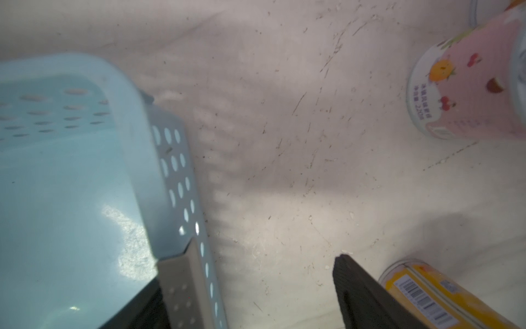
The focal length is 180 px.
Q: In the image from the wrist camera, what shift lines the gripper up on the can located at (x=431, y=296) in metres? Digits only. Count right and up as positive.
A: +0.125, -0.055
Q: How far forward, along the gripper's axis, is the can located at (x=431, y=296) from the tips of the jaws in metres? Digits only.
A: 0.018
